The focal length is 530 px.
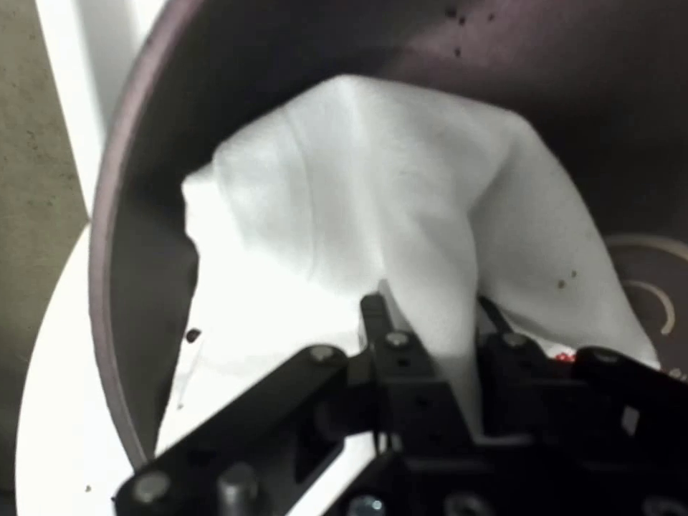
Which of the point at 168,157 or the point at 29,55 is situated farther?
the point at 29,55

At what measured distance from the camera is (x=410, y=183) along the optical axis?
147 millimetres

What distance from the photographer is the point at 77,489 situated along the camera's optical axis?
30.3cm

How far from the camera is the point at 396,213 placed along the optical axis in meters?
0.147

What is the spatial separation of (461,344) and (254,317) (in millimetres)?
64

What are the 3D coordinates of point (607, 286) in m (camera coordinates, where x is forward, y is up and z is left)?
(0.165, -0.009, -0.081)

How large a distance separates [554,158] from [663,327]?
76 millimetres

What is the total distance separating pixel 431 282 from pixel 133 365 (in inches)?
3.97

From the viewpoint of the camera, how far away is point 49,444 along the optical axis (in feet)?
0.970

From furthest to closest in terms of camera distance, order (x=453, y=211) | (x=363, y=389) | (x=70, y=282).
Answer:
(x=70, y=282)
(x=453, y=211)
(x=363, y=389)

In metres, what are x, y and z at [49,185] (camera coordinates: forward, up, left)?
(1.084, 0.151, 0.620)

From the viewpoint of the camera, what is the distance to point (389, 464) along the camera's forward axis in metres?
0.092

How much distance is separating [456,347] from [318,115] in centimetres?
7.6

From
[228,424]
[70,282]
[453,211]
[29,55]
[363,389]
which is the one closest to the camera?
[228,424]

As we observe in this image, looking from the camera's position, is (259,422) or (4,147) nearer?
(259,422)

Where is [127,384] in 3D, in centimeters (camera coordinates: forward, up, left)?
(16.8, -4.1, 7.0)

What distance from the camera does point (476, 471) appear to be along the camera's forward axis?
0.081 metres

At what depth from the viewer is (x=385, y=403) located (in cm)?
10.4

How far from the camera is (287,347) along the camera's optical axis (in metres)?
0.159

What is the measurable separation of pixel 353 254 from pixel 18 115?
1129 mm

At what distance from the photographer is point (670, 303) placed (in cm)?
18.1

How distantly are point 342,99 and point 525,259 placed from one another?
0.241 ft
